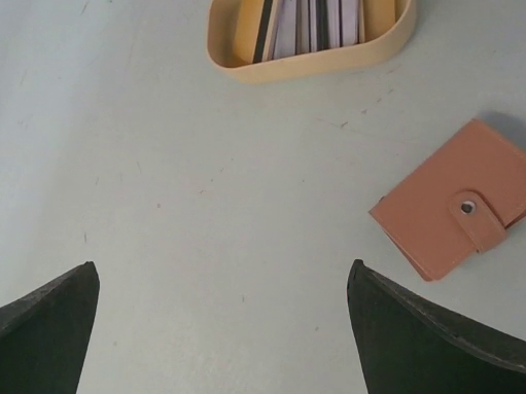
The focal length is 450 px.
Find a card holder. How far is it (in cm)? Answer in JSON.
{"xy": [478, 186], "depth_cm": 31.5}
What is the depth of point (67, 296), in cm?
11.9
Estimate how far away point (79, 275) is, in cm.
13.2
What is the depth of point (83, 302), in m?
0.134
